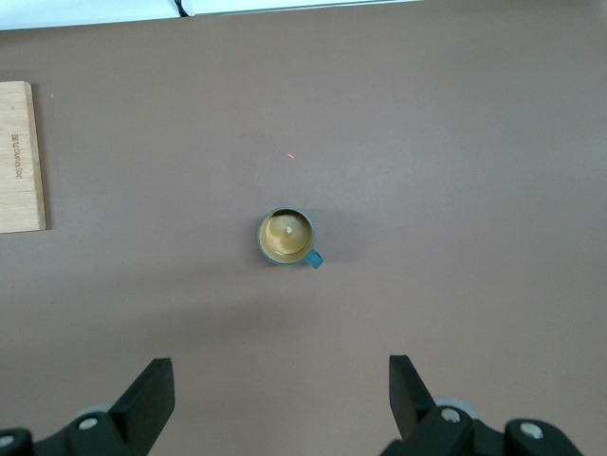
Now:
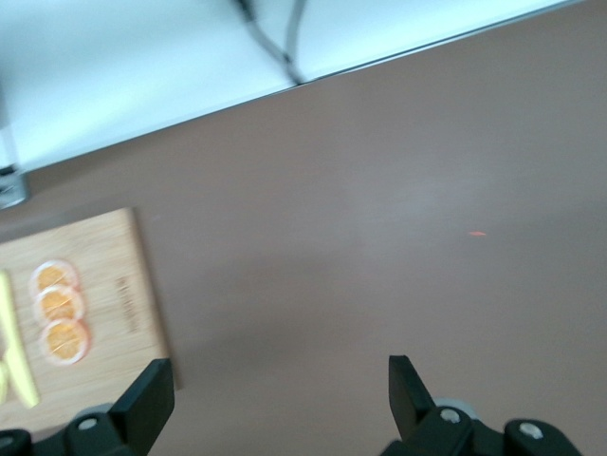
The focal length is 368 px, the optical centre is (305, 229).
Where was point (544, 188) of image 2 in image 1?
[347, 134]
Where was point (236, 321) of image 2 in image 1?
[102, 187]
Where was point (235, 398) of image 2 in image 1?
[91, 244]
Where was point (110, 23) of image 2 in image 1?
out of view
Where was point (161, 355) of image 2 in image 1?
[37, 200]
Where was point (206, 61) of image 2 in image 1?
out of view
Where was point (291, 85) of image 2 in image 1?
[178, 14]
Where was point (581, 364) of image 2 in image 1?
[343, 262]
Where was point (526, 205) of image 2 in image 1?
[331, 143]
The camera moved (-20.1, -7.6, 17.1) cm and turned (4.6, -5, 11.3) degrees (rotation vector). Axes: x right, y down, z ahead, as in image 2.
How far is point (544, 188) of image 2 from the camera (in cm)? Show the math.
Same point in image 1: (347, 134)
Lens distortion: small
Without the rotation = (347, 134) rotated by (-4.6, 5, -11.3) degrees = (362, 154)
Disparity in x = 362 - 544 = -182 px
Pixels from centre = 362 - 305 = 57 px
Depth = (focal length * move right - pixels from centre * move ahead) / disparity = (368 * (-20.1) - 57 * 17.1) / (-182) = (-7396.8 - 974.7) / (-182) = -8371.5 / (-182) = 46.0 cm
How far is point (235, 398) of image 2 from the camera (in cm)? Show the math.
Same point in image 1: (91, 244)
Lens distortion: small
Without the rotation = (91, 244) rotated by (-4.6, 5, -11.3) degrees = (139, 310)
Disparity in x = 139 - 235 = -96 px
Pixels from centre = 139 - 305 = -166 px
Depth = (focal length * move right - pixels from centre * move ahead) / disparity = (368 * (-20.1) - (-166) * 17.1) / (-96) = (-7396.8 - (-2838.6)) / (-96) = -4558.2 / (-96) = 47.5 cm
